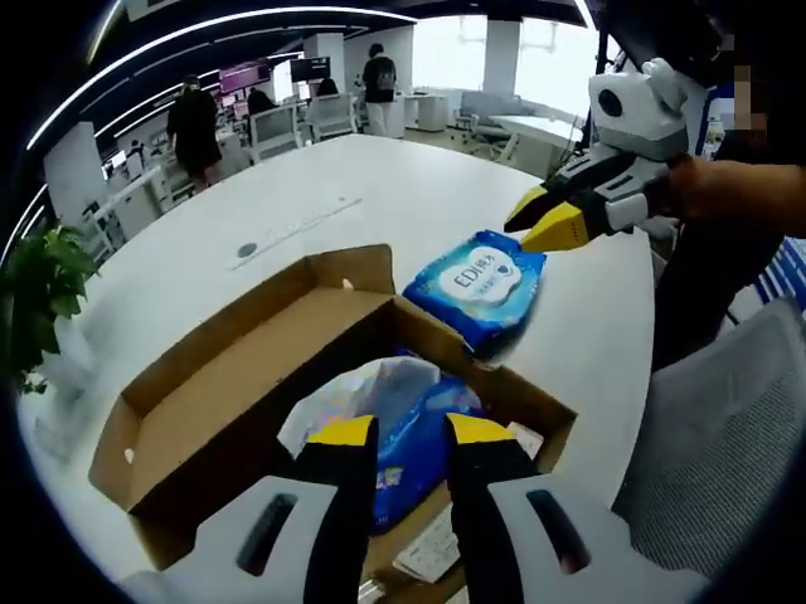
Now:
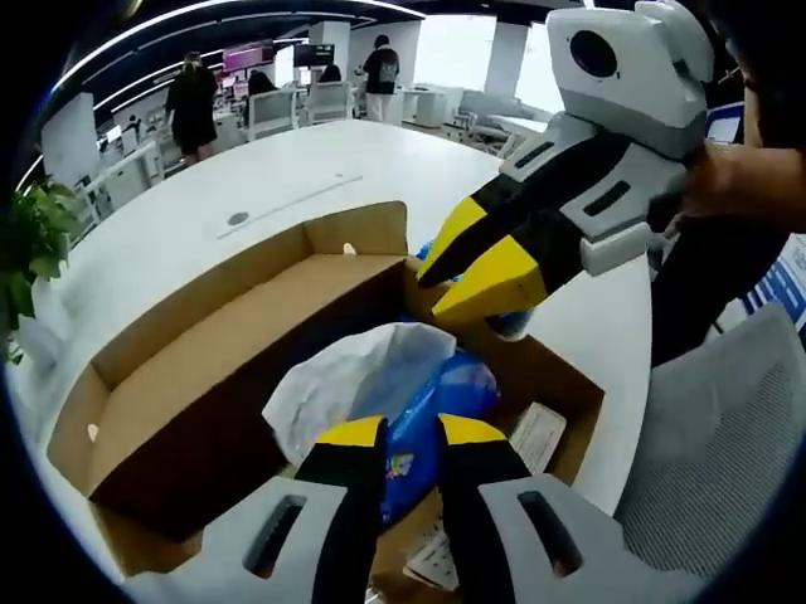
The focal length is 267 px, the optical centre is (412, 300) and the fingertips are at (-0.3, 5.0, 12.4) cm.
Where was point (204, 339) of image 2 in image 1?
[224, 371]
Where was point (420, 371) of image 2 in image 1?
[407, 398]
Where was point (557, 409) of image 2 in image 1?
[534, 428]
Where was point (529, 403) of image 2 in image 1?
[508, 422]
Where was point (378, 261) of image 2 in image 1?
[371, 298]
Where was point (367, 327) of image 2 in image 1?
[358, 364]
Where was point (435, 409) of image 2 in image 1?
[423, 428]
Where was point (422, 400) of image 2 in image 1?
[409, 423]
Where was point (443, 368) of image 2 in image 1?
[428, 394]
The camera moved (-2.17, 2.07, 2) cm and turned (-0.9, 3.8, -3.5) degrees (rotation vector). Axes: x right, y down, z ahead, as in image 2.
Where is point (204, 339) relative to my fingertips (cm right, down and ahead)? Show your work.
In image 1: (224, 371)
Lens distortion: too large to triangulate
Depth ≈ 15.4 cm
Right of the camera ≈ -15.6 cm
Down from the camera ≈ 2.9 cm
Offset = (right, down, depth) − fingertips = (-15.6, 2.9, 15.4) − (-0.3, 5.0, 12.4) = (-15.3, -2.1, 3.0) cm
Would the fingertips close on that exact spot? no
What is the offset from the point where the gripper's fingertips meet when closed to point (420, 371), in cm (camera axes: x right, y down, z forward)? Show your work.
In image 1: (407, 398)
Lens distortion: small
Without the rotation = (407, 398) rotated by (0.9, -3.8, 3.5) degrees = (383, 393)
Shift in x = 383 − 420 = -37 px
Pixels from centre = 383 − 412 = -29 px
Depth = (focal length × move right − pixels from centre × move ahead) ÷ shift = (267 × (-2.17) − (-29) × 2) ÷ (-37) = (-579.39 − (-58)) ÷ (-37) = -521.39 ÷ (-37) = 14.1 cm
Right of the camera ≈ 0.4 cm
Down from the camera ≈ 3.9 cm
Offset = (right, down, depth) − fingertips = (0.4, 3.9, 14.1) − (-0.3, 5.0, 12.4) = (0.7, -1.1, 1.7) cm
Would the fingertips close on that exact spot? no
